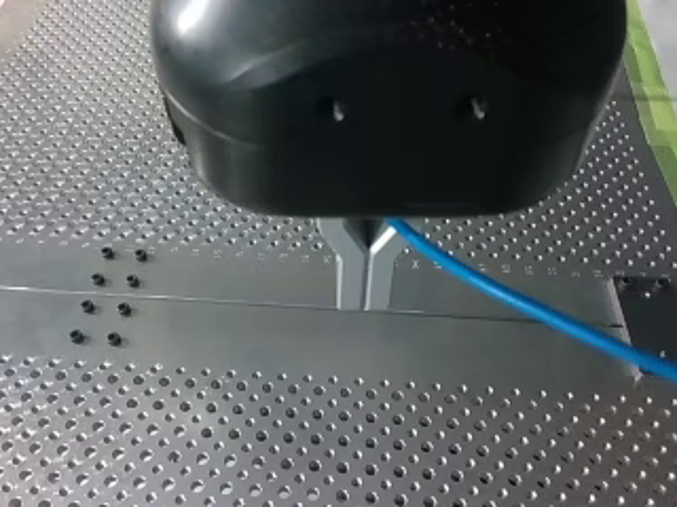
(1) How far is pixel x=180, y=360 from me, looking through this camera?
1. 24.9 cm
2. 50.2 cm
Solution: 2
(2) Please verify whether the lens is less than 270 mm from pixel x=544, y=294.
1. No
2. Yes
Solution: 1
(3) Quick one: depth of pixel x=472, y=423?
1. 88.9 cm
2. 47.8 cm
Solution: 2
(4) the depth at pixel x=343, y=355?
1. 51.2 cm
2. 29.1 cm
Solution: 1
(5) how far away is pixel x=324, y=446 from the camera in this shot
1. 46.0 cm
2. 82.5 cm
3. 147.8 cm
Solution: 1
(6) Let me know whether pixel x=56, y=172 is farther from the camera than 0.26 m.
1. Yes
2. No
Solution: 1
